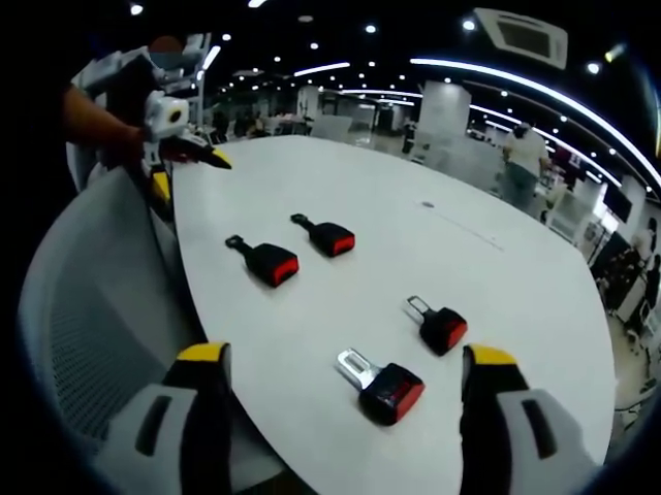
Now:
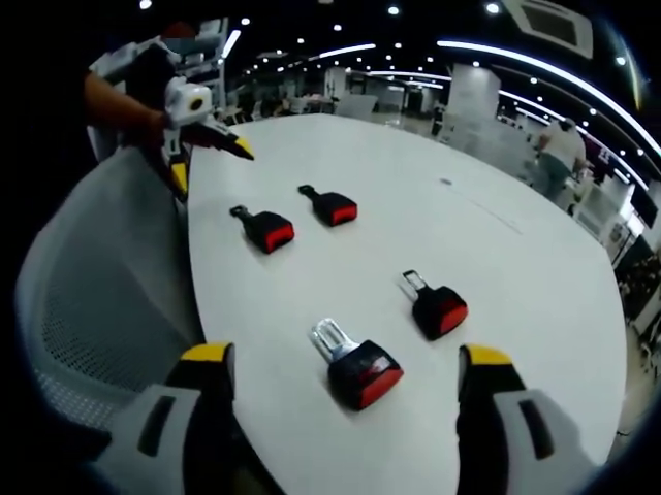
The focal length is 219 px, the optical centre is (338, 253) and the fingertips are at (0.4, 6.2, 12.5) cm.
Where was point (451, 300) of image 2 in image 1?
[453, 319]
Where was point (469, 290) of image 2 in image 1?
[465, 308]
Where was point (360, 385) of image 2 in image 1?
[393, 402]
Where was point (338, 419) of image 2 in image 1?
[372, 435]
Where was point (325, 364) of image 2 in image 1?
[354, 389]
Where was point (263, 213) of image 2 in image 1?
[263, 246]
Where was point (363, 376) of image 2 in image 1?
[394, 394]
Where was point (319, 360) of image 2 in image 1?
[347, 386]
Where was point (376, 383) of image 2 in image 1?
[405, 399]
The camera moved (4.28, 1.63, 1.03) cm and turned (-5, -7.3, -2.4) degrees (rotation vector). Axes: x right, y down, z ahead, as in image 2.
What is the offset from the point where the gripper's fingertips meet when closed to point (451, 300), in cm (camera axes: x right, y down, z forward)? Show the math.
Match in image 1: (453, 319)
Lens distortion: too large to triangulate
Depth ≈ 19.5 cm
Right of the camera ≈ 11.4 cm
Down from the camera ≈ 4.7 cm
Offset = (right, down, depth) - fingertips = (11.4, 4.7, 19.5) - (0.4, 6.2, 12.5) = (11.0, -1.5, 7.0) cm
Between the fingers? no
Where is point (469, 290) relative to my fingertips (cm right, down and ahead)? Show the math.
Match in image 1: (465, 308)
Lens distortion: too large to triangulate
Depth ≈ 24.3 cm
Right of the camera ≈ 16.9 cm
Down from the camera ≈ 4.7 cm
Offset = (right, down, depth) - fingertips = (16.9, 4.7, 24.3) - (0.4, 6.2, 12.5) = (16.5, -1.5, 11.8) cm
Between the fingers? no
